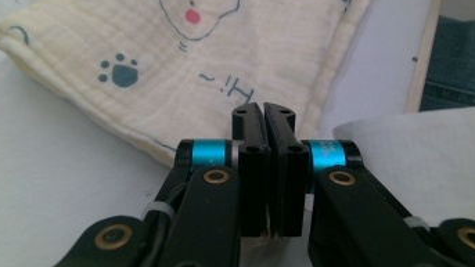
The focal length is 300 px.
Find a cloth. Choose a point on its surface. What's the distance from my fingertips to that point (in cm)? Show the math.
Where the fingertips would meet: at (256, 134), depth ≈ 11.4 cm
Cloth: at (180, 38), depth ≈ 14.5 cm
Ahead = object depth − fingertip depth = 14.5 − 11.4 = 3.1 cm
Right of the fingertips ≈ -3.4 cm
Down from the fingertips ≈ -4.5 cm
Straight-line distance = √(ahead² + right² + down²) = √(3.1² + (-3.4)² + (-4.5)²) = 6.4 cm
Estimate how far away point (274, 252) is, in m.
0.101
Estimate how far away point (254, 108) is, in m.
0.105
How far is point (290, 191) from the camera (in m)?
0.077
